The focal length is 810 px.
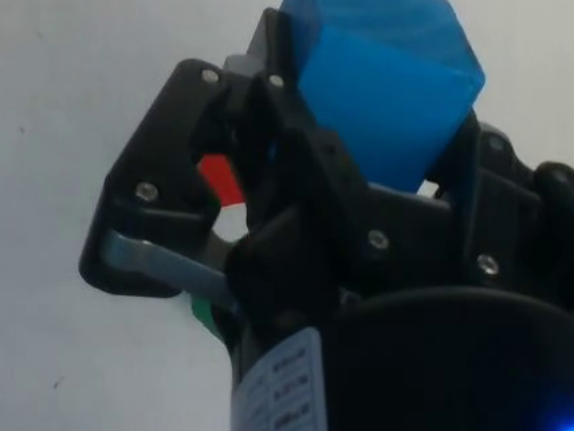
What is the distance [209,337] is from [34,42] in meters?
0.29

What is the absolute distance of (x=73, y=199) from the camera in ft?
1.86

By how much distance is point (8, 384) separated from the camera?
2.185 feet

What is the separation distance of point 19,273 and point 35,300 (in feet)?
0.10

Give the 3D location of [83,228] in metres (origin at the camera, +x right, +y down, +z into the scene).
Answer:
(-0.147, 0.010, 0.586)

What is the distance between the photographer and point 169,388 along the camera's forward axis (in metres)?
0.70

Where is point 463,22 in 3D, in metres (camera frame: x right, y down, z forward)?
(0.116, -0.127, 0.539)

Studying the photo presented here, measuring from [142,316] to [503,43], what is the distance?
339 mm

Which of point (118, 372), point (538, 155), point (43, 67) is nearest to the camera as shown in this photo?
point (43, 67)

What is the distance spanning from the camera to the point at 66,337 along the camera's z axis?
2.120 feet

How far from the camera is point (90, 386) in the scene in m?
0.69

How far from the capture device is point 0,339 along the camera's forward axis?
63.4 cm

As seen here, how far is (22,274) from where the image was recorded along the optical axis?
1.964 feet

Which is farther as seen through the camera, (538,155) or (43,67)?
(538,155)

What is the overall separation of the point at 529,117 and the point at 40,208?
354 mm

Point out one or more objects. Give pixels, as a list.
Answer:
- blue cube (381,81)

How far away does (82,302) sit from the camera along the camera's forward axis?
62.7cm

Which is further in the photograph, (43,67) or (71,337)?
(71,337)
